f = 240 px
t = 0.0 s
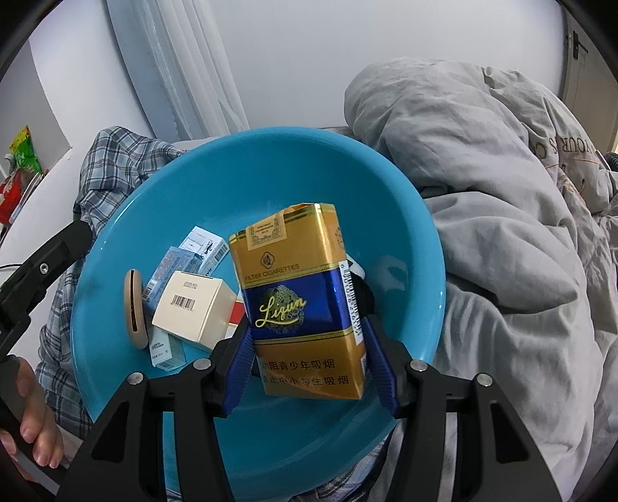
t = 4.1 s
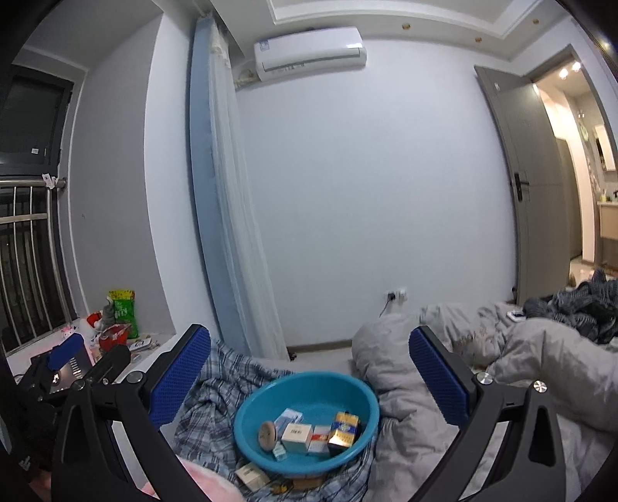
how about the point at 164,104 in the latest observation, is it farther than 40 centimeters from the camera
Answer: yes
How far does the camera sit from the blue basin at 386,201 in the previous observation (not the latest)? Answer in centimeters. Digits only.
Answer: 16.9
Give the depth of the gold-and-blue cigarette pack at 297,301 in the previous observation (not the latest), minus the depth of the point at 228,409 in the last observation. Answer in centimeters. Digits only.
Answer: -45.2
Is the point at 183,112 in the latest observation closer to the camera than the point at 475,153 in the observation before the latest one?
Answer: no
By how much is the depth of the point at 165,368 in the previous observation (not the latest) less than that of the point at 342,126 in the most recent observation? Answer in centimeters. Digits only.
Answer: 127.1
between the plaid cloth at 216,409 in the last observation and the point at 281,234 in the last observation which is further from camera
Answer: point at 281,234 in the last observation
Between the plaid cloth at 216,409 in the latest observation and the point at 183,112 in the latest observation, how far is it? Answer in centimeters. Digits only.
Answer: 136.5
